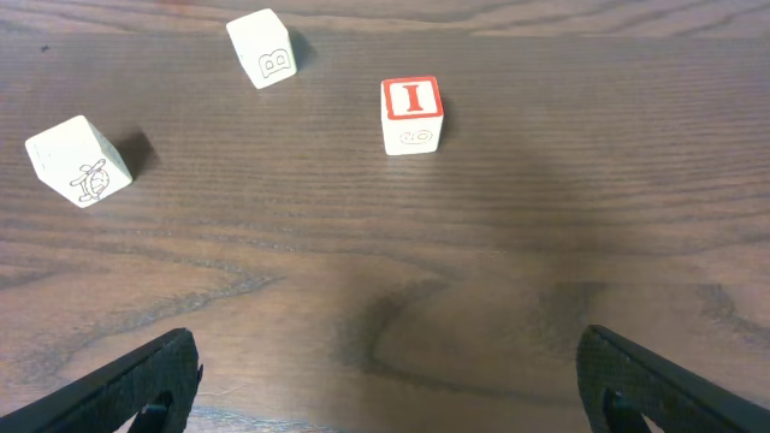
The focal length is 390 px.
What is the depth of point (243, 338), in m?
0.179
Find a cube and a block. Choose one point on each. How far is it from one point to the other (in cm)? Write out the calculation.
Cube: at (258, 31), depth: about 23.2 cm
Block: at (78, 164), depth: about 19.1 cm
Difference in the image plane: about 11.4 cm
Depth difference = 23.2 - 19.1 = 4.1 cm
Straight-line distance = sqrt(difference in the image plane^2 + depth difference^2) = sqrt(11.4^2 + 4.1^2) = 12.1 cm
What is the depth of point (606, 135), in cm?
23.2
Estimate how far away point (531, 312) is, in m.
0.183
